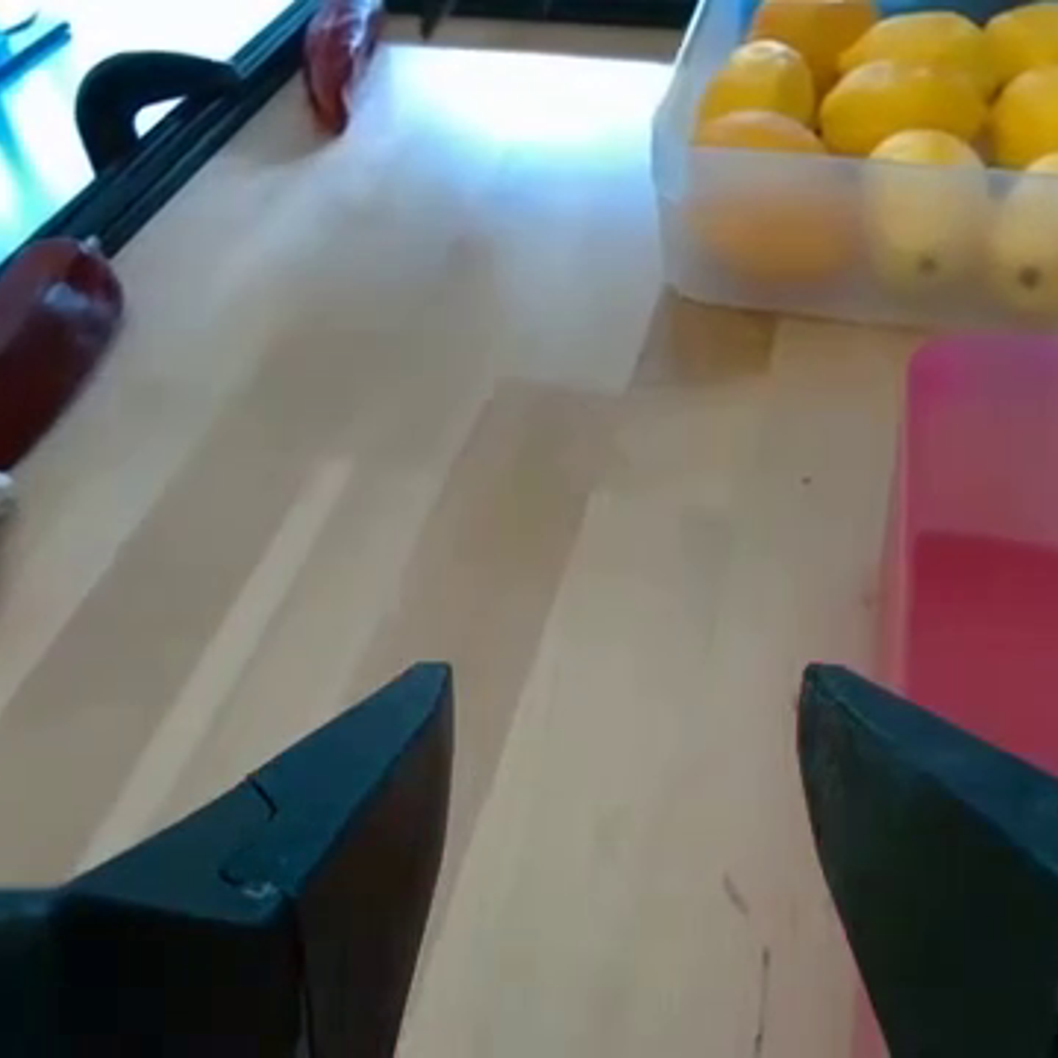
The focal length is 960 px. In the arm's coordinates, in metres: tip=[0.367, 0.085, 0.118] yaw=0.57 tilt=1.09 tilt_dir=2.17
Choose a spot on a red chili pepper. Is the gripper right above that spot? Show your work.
Red chili pepper: at (16, 354)
Going straight down, the gripper lands at: (639, 1030)
Gap right in the image: about -0.203 m
Gap up in the image: about 0.211 m
Image right, in the arm's axes = (cos(yaw), sin(yaw)) = (cos(0.57), sin(0.57)) = (0.842, 0.540)
Image up, in the arm's axes = (-sin(yaw), cos(yaw)) = (-0.540, 0.842)
Move = gap right * image right + gap up * image up = -0.203 * (0.842, 0.540) + 0.211 * (-0.540, 0.842) = (-0.285, 0.068) m
New position = tip + move = (0.367, 0.085) + (-0.285, 0.068) = (0.082, 0.153) m
Length of the move = sqrt((-0.285)^2 + 0.068^2) = 0.293 m
Lined up (within 0.02 m)? 0.293 >= 0.02, so no
